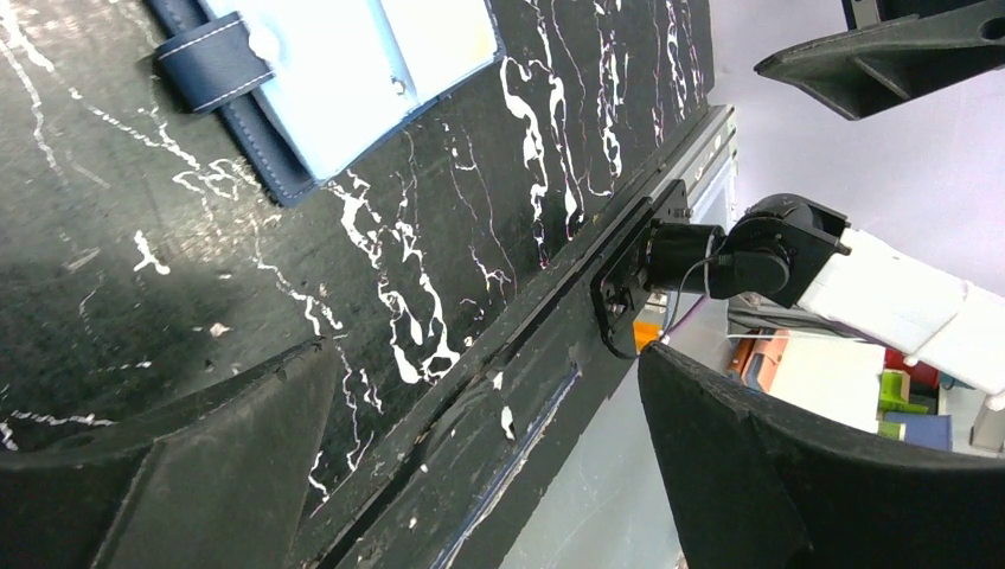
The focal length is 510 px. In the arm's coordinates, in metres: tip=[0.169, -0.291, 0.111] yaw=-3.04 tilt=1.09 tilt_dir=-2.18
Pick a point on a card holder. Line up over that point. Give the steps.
Card holder: pixel (315, 71)
Going straight down, the gripper lands at: (296, 310)
Gap right in the image ~ 0.001 m
Gap up in the image ~ 0.090 m
Image right, in the arm's axes = (cos(yaw), sin(yaw)) = (cos(-3.04), sin(-3.04)) = (-0.995, -0.101)
Image up, in the arm's axes = (-sin(yaw), cos(yaw)) = (0.101, -0.995)
Move = gap right * image right + gap up * image up = 0.001 * (-0.995, -0.101) + 0.090 * (0.101, -0.995) = (0.008, -0.090) m
New position = tip + move = (0.169, -0.291) + (0.008, -0.090) = (0.177, -0.381) m
Length of the move = sqrt(0.008**2 + (-0.090)**2) = 0.090 m
Lined up before the move (within 0.02 m)? 0.090 >= 0.02, so no
